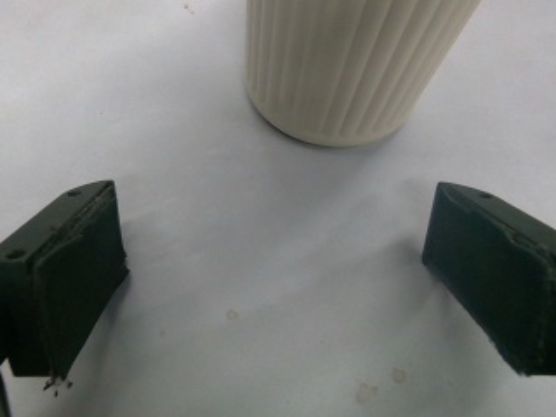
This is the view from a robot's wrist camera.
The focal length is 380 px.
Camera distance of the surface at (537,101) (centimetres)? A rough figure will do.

The surface at (537,101) sits about 14cm away.

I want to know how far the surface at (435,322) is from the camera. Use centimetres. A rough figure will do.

That's 10cm.

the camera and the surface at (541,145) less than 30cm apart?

Yes.

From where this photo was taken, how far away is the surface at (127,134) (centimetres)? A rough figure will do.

Looks like 12cm.

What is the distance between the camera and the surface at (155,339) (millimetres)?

I'd estimate 91mm.

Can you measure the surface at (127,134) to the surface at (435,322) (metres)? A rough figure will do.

roughly 0.10m

